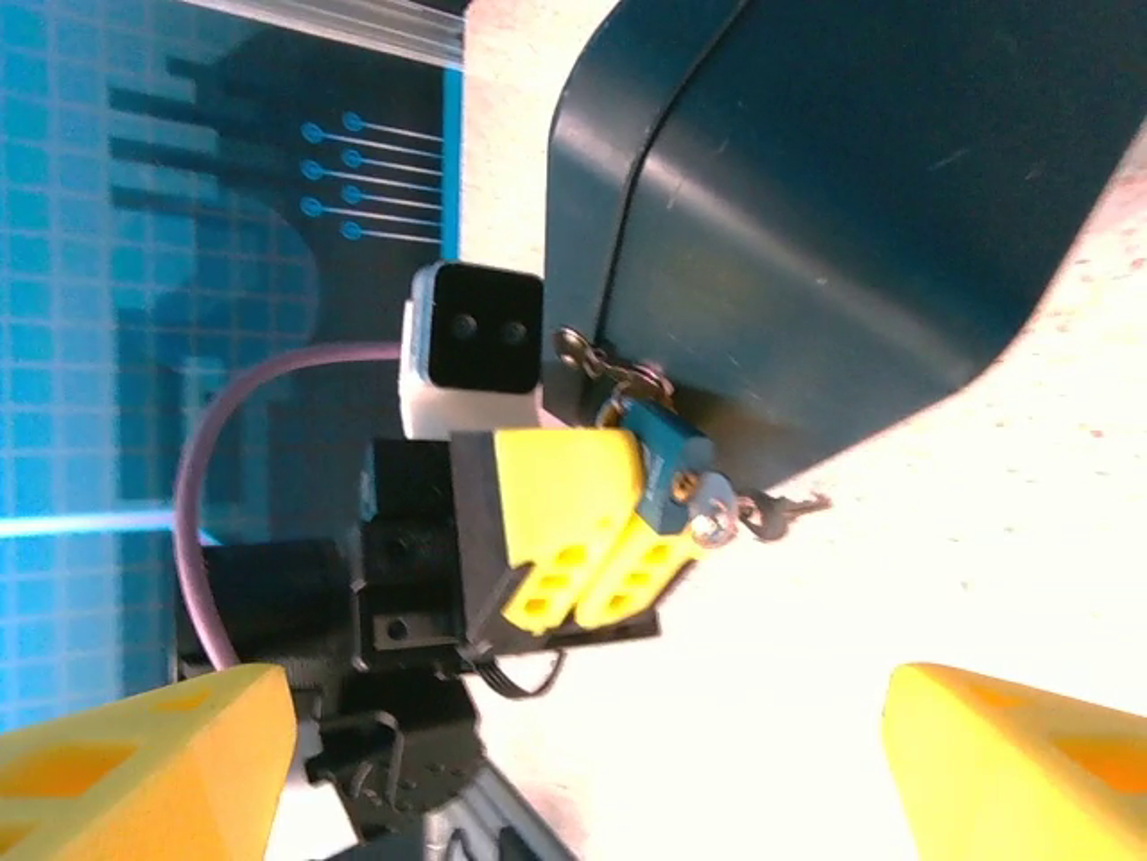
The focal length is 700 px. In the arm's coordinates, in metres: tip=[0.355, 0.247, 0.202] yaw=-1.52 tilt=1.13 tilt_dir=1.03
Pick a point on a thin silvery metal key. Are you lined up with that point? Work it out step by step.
Thin silvery metal key: pixel (767, 517)
Spot straight below the gripper: right of the image
Offset right in the image ~ -0.032 m
Offset up in the image ~ 0.021 m
Image right, in the arm's axes = (cos(yaw), sin(yaw)) = (cos(-1.52), sin(-1.52)) = (0.051, -0.999)
Image up, in the arm's axes = (-sin(yaw), cos(yaw)) = (0.999, 0.051)
Move = offset right * image right + offset up * image up = -0.032 * (0.051, -0.999) + 0.021 * (0.999, 0.051) = (0.019, 0.033) m
Goal = tip + move = (0.355, 0.247) + (0.019, 0.033) = (0.374, 0.280) m
Distance to move = sqrt(0.019**2 + 0.033**2) = 0.038 m
Lined up (within 0.02 m)? 0.038 >= 0.02, so no
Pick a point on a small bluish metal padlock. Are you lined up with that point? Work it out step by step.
Small bluish metal padlock: pixel (656, 460)
Spot straight below the gripper: right of the image
Offset right in the image ~ -0.046 m
Offset up in the image ~ 0.033 m
Image right, in the arm's axes = (cos(yaw), sin(yaw)) = (cos(-1.52), sin(-1.52)) = (0.051, -0.999)
Image up, in the arm's axes = (-sin(yaw), cos(yaw)) = (0.999, 0.051)
Move = offset right * image right + offset up * image up = -0.046 * (0.051, -0.999) + 0.033 * (0.999, 0.051) = (0.031, 0.048) m
Goal = tip + move = (0.355, 0.247) + (0.031, 0.048) = (0.386, 0.295) m
Distance to move = sqrt(0.031**2 + 0.048**2) = 0.057 m
Lined up (within 0.02 m)? 0.057 >= 0.02, so no
